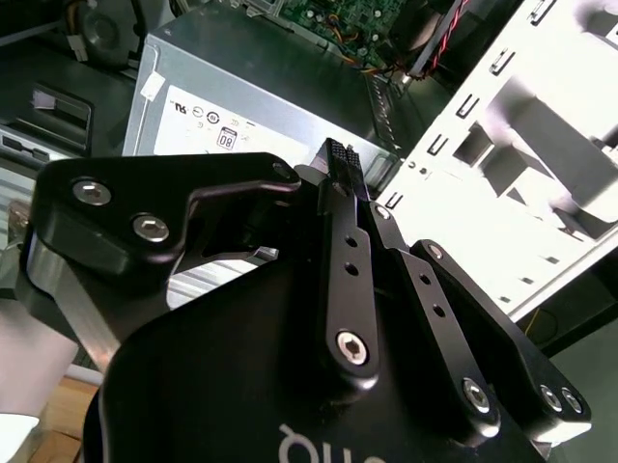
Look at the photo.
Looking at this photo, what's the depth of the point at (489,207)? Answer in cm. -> The point at (489,207) sits about 41.6cm away.
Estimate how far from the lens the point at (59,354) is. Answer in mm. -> Its depth is about 400mm.
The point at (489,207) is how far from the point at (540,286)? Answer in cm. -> Somewhere around 15.7cm.
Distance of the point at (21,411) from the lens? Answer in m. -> 0.378m from the camera.
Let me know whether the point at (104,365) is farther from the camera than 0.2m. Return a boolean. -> false
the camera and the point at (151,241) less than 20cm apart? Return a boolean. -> true
